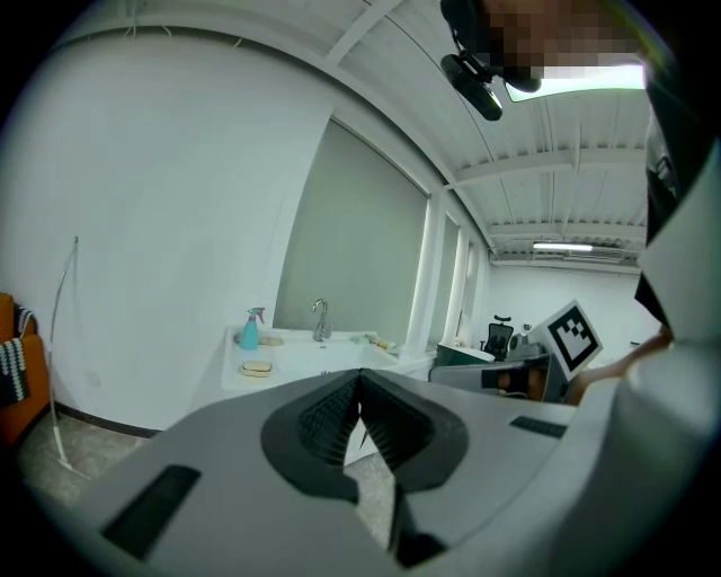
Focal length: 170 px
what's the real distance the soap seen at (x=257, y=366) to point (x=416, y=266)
around 1.864 metres

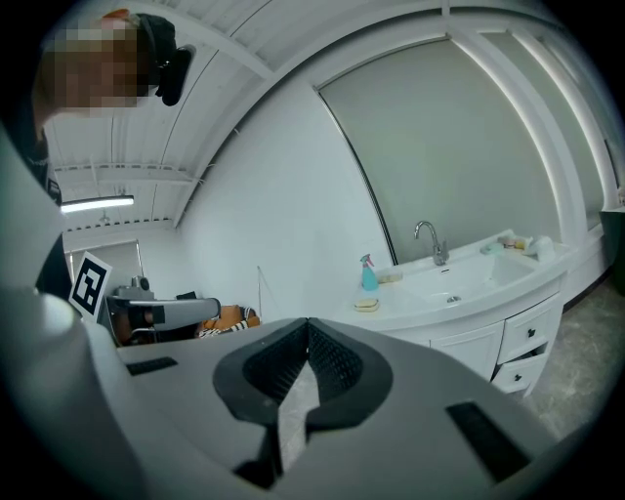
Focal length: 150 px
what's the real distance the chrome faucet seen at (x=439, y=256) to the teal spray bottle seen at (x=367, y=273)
around 0.399 metres

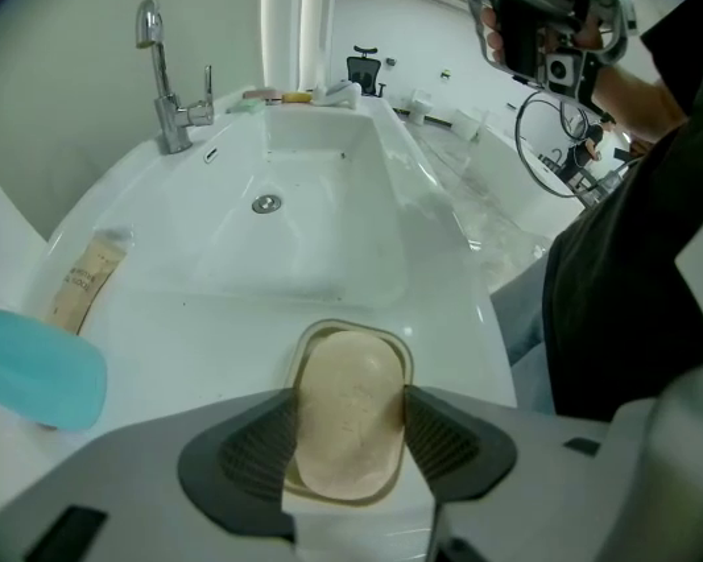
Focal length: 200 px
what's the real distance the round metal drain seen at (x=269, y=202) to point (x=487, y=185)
around 2.591 metres

